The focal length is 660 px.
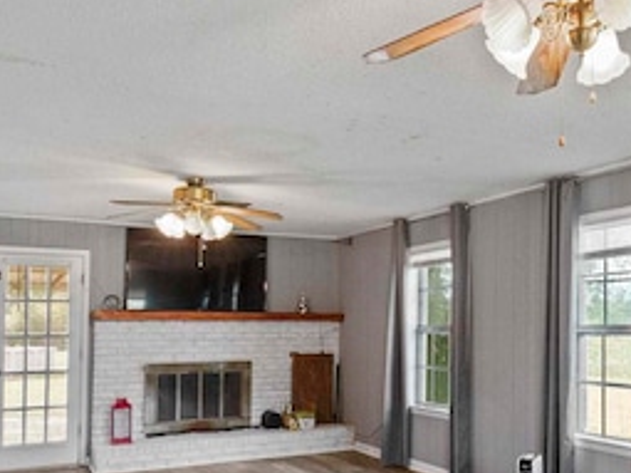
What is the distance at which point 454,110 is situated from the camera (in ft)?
10.9

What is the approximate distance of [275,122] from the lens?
361cm

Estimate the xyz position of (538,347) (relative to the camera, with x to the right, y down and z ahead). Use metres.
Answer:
(1.69, 0.84, 4.68)

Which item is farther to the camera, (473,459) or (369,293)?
(369,293)

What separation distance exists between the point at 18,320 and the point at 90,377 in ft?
2.69

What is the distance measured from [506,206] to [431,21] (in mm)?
3095

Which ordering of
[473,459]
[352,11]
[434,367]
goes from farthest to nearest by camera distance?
[434,367]
[473,459]
[352,11]

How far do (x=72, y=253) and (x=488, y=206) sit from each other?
406 centimetres

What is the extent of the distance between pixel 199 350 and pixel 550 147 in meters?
4.44

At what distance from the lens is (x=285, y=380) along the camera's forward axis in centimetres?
730

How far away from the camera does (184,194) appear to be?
190 inches

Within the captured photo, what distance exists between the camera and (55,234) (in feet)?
22.4

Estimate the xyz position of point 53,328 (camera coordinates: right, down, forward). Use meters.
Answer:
(-2.46, 0.94, 6.66)

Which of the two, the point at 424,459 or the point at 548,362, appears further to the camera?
the point at 424,459

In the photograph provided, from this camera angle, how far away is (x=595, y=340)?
4.31 metres

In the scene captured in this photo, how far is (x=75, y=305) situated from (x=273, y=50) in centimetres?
481

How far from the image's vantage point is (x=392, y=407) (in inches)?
242

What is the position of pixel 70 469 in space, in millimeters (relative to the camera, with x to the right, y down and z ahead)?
(-2263, 2233, 6320)

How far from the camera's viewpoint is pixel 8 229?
669 cm

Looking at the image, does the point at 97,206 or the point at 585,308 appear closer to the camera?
the point at 585,308

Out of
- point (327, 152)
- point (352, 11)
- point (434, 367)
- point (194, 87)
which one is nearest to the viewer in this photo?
point (352, 11)

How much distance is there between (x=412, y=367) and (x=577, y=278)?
2.31m

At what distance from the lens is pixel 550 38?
1.82 meters
